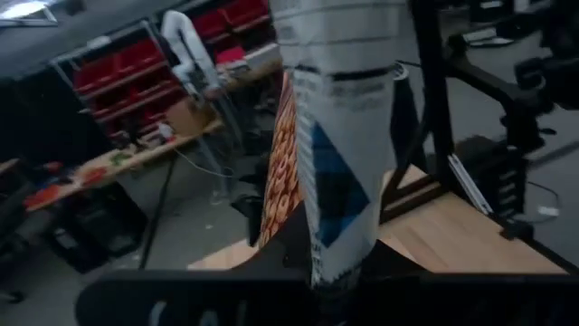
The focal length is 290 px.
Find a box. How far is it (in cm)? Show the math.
Position in the image: (190, 118)
Edge pixels: (174, 129), (208, 104)
Size in the image = √((208 − 174)² + (129 − 104)²) = 42 px
Real size ≈ 37.3 cm
Distance = focal length × real size / size in the image = 290 × 37.3 / 42 = 257.5 cm
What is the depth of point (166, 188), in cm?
348.3
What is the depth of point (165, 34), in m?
2.21
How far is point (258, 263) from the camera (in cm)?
6.2
